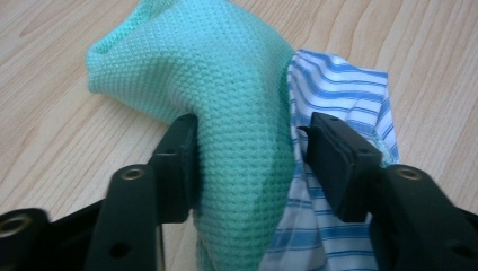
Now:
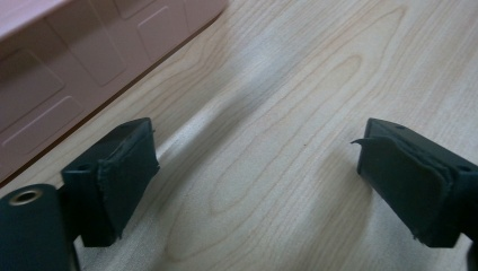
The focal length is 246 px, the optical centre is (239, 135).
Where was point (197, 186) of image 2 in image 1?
out of view
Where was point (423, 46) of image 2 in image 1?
out of view
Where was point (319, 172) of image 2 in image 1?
out of view
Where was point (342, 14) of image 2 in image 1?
out of view
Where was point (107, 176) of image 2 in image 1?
on the gripper
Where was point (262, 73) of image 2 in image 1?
out of view
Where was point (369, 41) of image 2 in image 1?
out of view
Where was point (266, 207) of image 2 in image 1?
out of view
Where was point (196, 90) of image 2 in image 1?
out of view
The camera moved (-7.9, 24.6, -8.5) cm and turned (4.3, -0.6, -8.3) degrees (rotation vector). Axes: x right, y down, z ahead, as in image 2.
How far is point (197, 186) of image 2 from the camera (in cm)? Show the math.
Same point in image 1: out of view, so can't triangulate
Depth by eye ~ 9.8 cm
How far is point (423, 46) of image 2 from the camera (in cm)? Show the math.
Same point in image 1: out of view, so can't triangulate
Depth by eye ~ 12.8 cm
